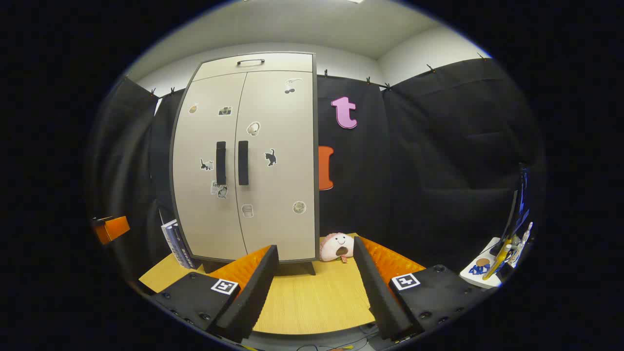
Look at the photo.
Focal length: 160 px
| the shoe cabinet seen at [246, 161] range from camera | 44 centimetres |
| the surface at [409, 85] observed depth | 73 centimetres |
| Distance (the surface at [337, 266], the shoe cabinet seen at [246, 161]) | 71 centimetres |
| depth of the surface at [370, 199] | 110 centimetres |
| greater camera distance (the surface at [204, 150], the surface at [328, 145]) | the surface at [328, 145] |
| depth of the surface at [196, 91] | 38 centimetres |
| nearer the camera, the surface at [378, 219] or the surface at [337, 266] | the surface at [337, 266] |
